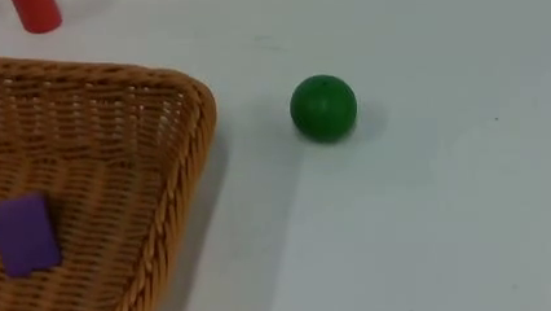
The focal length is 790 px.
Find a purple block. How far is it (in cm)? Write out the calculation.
Location: (20, 222)
Edge pixels: (14, 199), (34, 268)
Size in the image = sqrt((34 - 14)^2 + (268 - 199)^2) = 72 px
Actual size: about 4.2 cm
Depth = focal length * actual size / size in the image = 790 * 4.2 / 72 = 46.1 cm
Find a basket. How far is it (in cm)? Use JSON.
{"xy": [111, 140], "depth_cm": 51.5}
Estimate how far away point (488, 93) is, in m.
0.575
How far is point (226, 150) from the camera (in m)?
0.535
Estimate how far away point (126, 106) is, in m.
0.504
